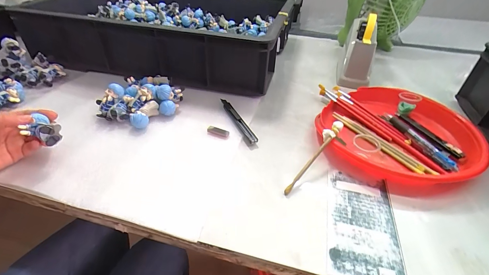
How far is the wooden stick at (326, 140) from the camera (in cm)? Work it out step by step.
Edges: (284, 191), (343, 140)
Actual size ≈ 11.2 cm
Apparent size = √((343 − 284)² + (191 − 140)²) = 78 px
Focal length ≈ 250 px
Distance from the camera = focal length × actual size ÷ apparent size = 250 × 11.2 ÷ 78 = 35.9 cm
